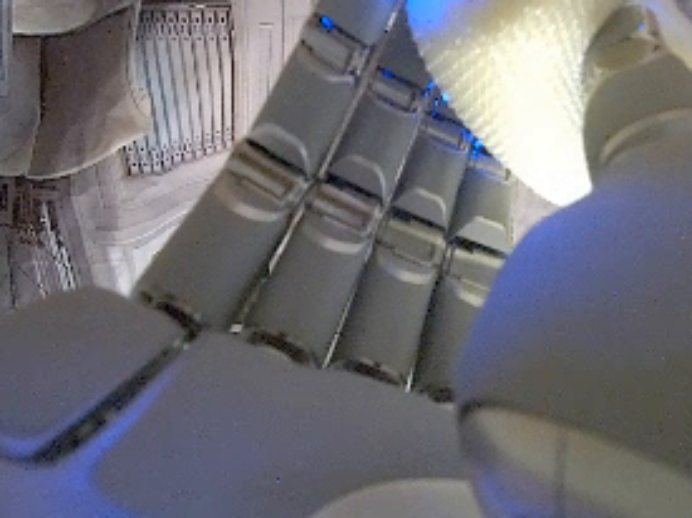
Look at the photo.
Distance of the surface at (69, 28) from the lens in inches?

From where the picture was taken, the surface at (69, 28) is about 27.3 inches away.

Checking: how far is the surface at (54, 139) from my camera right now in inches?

The distance between the lens and the surface at (54, 139) is 28.2 inches.

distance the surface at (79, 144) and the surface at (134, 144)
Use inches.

The surface at (134, 144) lies at a distance from the surface at (79, 144) of about 2.6 inches.

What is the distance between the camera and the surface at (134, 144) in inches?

Along the camera's viewing axis, the surface at (134, 144) is 26.9 inches out.

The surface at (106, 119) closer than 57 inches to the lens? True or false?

true

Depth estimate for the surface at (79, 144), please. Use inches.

From the viewpoint of this photo, the surface at (79, 144) is 27.4 inches away.

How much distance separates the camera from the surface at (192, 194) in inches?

Relative to the camera, the surface at (192, 194) sits at a depth of 30.2 inches.

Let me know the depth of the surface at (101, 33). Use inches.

By my estimate, the surface at (101, 33) is 26.1 inches from the camera.

